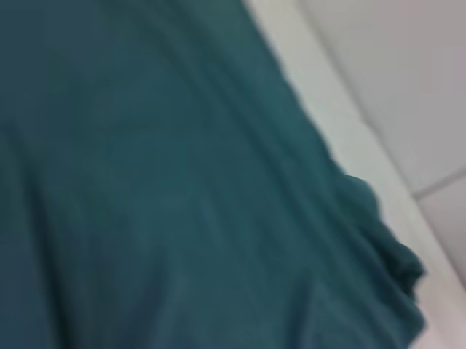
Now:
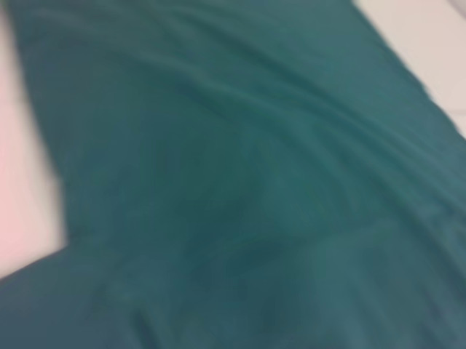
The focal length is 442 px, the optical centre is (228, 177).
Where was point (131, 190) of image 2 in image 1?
out of view
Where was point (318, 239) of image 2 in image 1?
[169, 133]
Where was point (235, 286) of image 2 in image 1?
[88, 146]
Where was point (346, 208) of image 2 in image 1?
[194, 118]
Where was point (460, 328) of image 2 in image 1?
[275, 229]
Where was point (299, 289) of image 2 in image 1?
[149, 166]
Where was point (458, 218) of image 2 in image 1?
[279, 153]
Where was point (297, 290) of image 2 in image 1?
[147, 166]
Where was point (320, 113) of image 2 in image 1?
[178, 37]
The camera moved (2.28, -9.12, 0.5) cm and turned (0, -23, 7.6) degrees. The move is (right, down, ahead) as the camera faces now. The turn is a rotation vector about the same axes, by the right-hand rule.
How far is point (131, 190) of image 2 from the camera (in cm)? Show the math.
Same point in image 1: out of view, so can't triangulate
Depth ≈ 31.7 cm
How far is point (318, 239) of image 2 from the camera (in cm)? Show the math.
Same point in image 1: (169, 133)
Lens distortion: small
With the camera's turn undone = (169, 133) rotated by (0, 23, -7.6) degrees = (344, 128)
Shift in y = 128 − 239 = -111 px
Pixels from centre = 128 − 177 = -49 px
Depth = (focal length × move down − pixels from centre × move ahead) ÷ shift = (442 × (-9.12) − (-49) × 0.5) ÷ (-111) = (-4031.04 − (-24.5)) ÷ (-111) = -4006.54 ÷ (-111) = 36.1 cm
